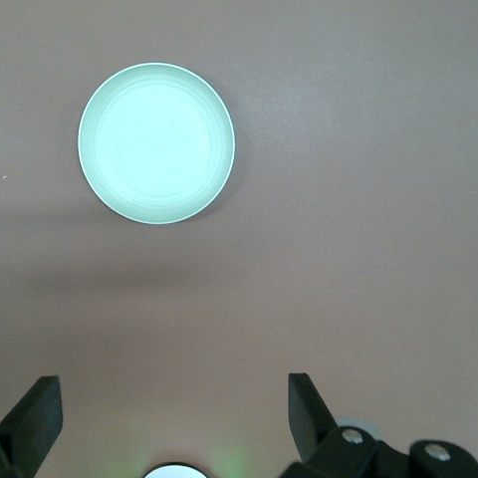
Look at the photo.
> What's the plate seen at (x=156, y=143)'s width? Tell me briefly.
The width across the plate seen at (x=156, y=143) works out to 22.4 cm.
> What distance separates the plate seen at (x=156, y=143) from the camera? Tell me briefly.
Seen from the camera, the plate seen at (x=156, y=143) lies at a depth of 56.7 cm.
